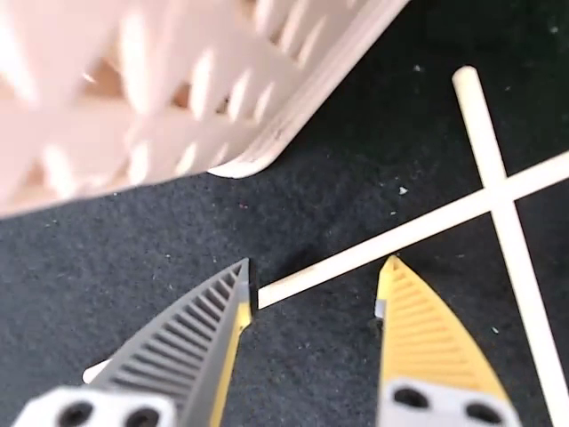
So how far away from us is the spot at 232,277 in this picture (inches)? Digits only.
4.6

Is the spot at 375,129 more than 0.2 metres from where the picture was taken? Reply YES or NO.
NO.

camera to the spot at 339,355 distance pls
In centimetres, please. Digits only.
12.9

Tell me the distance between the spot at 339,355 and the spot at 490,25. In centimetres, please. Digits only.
10.2

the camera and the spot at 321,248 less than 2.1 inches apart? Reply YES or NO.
NO.

